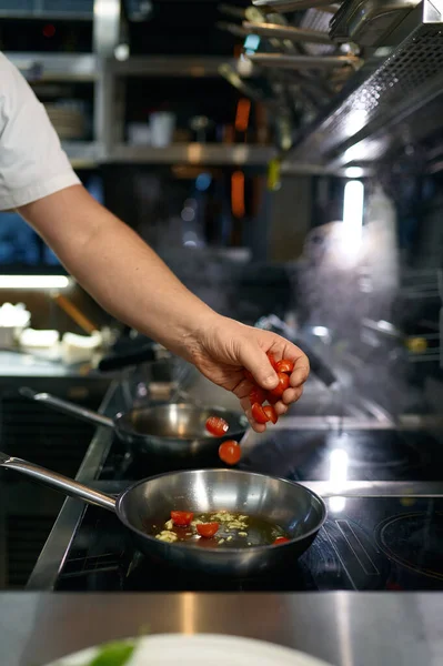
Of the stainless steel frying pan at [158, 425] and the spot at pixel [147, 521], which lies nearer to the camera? The spot at pixel [147, 521].
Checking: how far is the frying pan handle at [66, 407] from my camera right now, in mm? 2018 millimeters.
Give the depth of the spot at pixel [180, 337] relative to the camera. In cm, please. 179.1 centimeters.
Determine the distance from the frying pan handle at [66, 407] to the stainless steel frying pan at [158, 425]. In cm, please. 18.6 centimeters.
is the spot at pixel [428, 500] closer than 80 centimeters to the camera No.
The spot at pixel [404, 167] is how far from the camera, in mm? 2441 millimeters.
